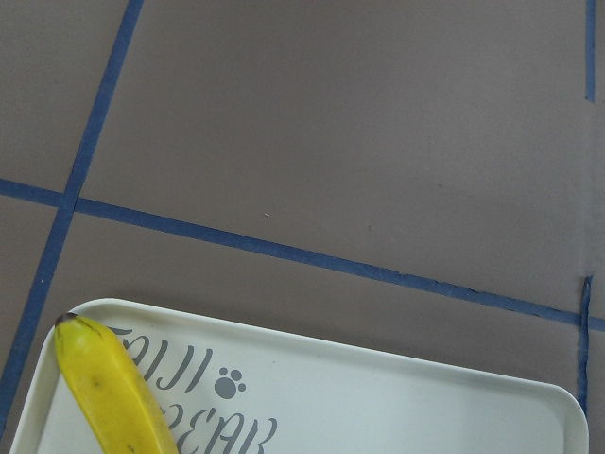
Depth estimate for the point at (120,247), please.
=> I'd say 287 millimeters.
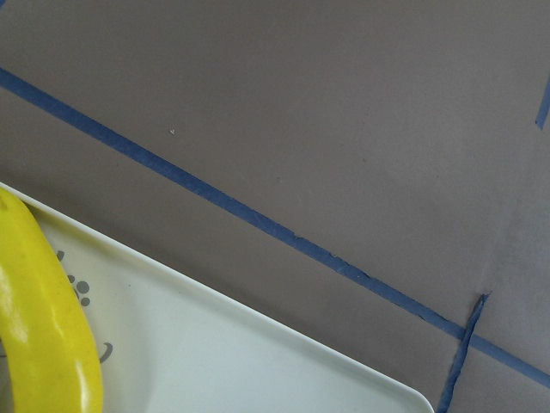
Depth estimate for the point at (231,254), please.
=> I'd say 268 millimeters.
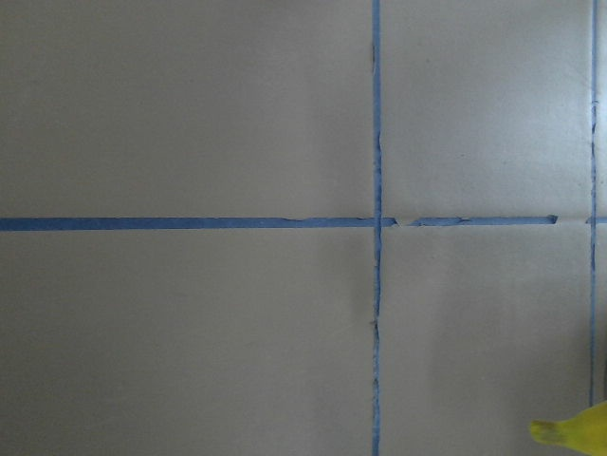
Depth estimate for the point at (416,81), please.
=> I'd say 503 millimeters.
